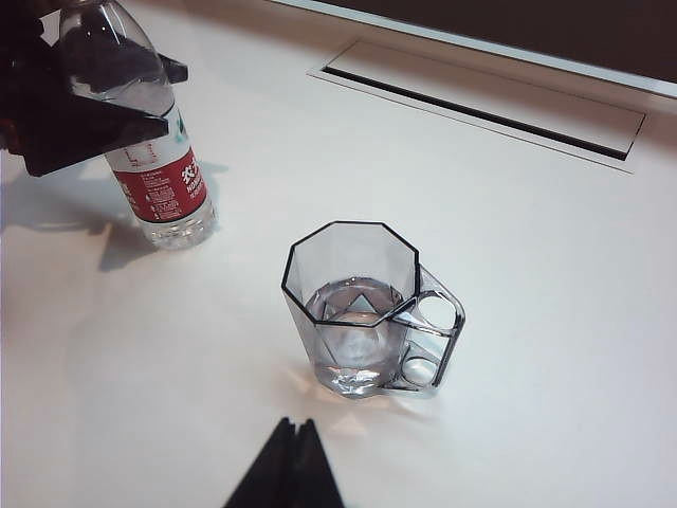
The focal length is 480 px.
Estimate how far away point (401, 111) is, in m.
0.559
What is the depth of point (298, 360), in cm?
34.9
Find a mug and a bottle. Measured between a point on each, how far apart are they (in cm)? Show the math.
Mug: pixel (355, 285), depth ≈ 33.0 cm
Bottle: pixel (109, 57), depth ≈ 30.5 cm
Offset across the image ≈ 21.3 cm
Depth offset = 33.0 − 30.5 = 2.5 cm
Total distance = √(offset across the image² + depth offset²) = √(21.3² + 2.5²) = 21.4 cm
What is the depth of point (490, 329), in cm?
36.1
